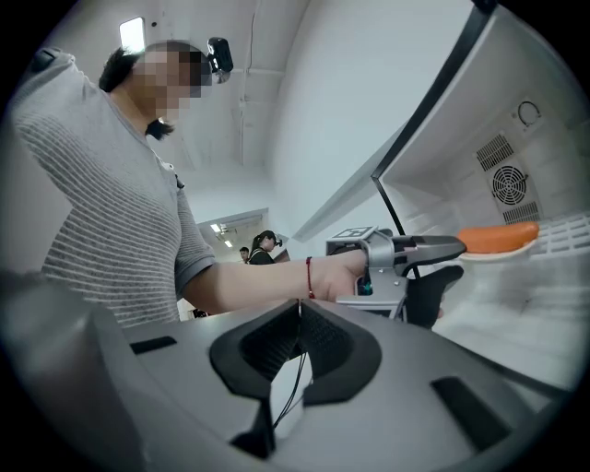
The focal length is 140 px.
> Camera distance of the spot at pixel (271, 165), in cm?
~240.1 centimeters
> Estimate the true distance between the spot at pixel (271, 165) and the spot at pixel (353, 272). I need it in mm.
~2658 millimeters
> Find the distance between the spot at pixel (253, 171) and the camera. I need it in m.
~2.808 meters
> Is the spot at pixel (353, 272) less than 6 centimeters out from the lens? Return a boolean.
false
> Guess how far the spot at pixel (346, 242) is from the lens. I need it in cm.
~18.3 centimeters
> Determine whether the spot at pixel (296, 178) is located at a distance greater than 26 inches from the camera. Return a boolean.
true
